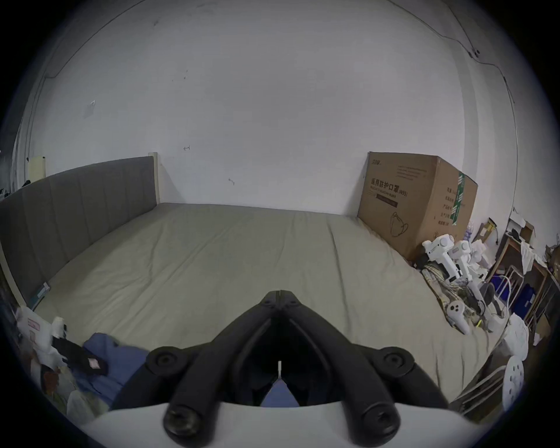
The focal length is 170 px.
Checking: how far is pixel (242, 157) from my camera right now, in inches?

39.0 inches.

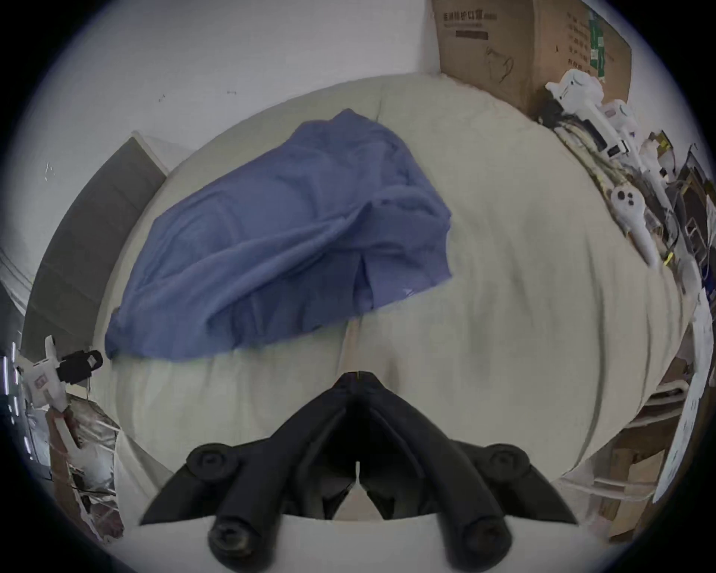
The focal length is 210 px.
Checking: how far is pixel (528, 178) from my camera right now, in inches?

7.5 inches.

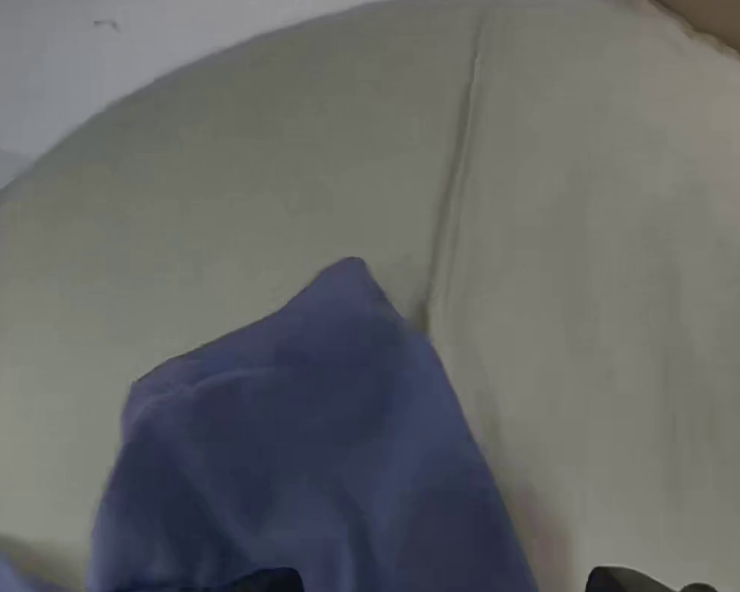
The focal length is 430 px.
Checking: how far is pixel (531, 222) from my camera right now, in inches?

7.8 inches.

